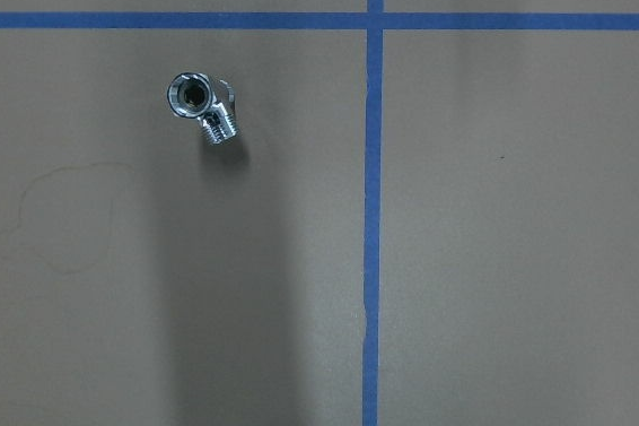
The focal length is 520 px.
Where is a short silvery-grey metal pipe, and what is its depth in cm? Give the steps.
Position in the image: (199, 97)
Opposite edges: (176, 77), (236, 127)
Apparent span = √((236 - 176)² + (127 - 77)²) = 78 px
Real span ≈ 4.3 cm
Depth = focal length × real span / apparent span = 520 × 4.3 / 78 = 28.7 cm
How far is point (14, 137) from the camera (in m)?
0.333
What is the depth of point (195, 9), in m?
0.324
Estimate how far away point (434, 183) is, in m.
0.332
